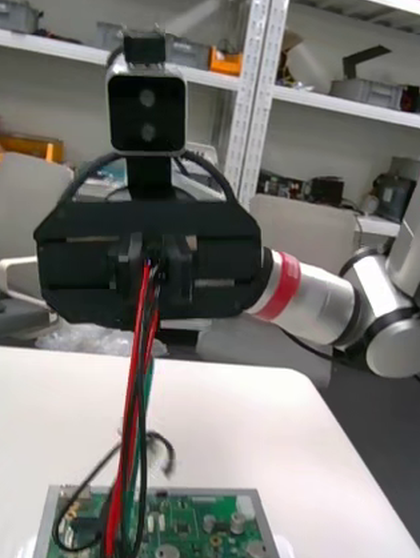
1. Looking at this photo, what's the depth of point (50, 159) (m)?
2.57
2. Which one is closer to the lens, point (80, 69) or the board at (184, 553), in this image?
board at (184, 553)
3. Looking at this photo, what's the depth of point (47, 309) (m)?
1.91
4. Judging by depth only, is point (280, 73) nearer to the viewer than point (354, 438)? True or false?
false
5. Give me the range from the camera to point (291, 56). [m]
2.86
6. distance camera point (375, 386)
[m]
2.78
